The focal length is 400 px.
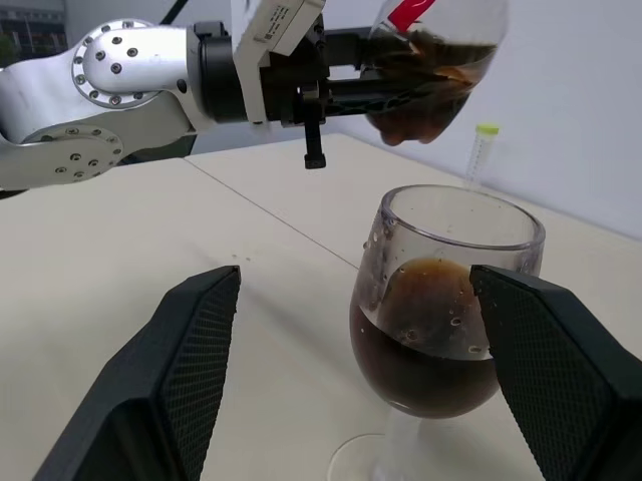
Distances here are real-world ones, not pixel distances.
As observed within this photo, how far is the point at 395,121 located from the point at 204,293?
189 millimetres

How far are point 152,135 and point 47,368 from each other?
18.7cm

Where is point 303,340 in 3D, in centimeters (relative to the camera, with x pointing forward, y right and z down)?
(32.5, -1.0, 8.0)

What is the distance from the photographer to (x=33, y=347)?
0.292 m

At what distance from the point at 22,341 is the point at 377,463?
27.4cm

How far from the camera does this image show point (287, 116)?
0.693ft

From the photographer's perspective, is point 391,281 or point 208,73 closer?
point 391,281

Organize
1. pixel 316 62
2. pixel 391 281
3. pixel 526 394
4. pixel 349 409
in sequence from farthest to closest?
pixel 349 409
pixel 316 62
pixel 391 281
pixel 526 394

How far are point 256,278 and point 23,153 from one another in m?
0.225

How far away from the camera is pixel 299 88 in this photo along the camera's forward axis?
0.202m

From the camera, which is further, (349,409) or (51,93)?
(349,409)

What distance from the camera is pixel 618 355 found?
0.062 m

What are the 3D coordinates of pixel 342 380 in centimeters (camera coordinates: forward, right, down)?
(29.2, 2.0, 10.2)

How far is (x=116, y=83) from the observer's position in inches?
8.03

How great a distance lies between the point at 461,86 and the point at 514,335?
0.552 feet

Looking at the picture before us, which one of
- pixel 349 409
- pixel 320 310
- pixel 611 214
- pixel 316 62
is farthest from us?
pixel 611 214

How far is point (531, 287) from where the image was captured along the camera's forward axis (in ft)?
0.262

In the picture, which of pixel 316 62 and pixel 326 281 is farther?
pixel 326 281

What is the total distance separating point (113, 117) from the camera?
20.8cm

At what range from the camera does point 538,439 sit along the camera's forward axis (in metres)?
0.074

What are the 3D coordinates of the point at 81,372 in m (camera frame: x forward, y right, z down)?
(0.277, -0.167, 0.092)

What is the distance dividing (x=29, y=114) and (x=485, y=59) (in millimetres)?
237

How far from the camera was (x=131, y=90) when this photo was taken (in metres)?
0.206
